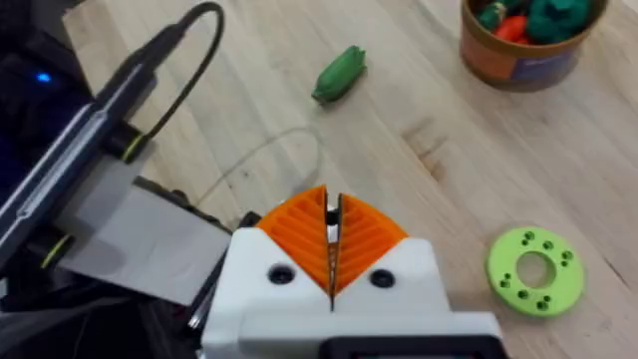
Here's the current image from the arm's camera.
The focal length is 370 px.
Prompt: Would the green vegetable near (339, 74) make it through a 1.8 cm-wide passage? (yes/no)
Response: No

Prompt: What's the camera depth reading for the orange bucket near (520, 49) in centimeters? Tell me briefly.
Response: The orange bucket near (520, 49) sits 36.9 cm from the camera.

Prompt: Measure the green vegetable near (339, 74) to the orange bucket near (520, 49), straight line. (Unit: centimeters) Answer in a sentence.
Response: Taking depth into account, the green vegetable near (339, 74) and the orange bucket near (520, 49) are 20.9 cm apart.

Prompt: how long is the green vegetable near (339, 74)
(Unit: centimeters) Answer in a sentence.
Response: A ruler laid along the green vegetable near (339, 74) would read about 9.1 cm.

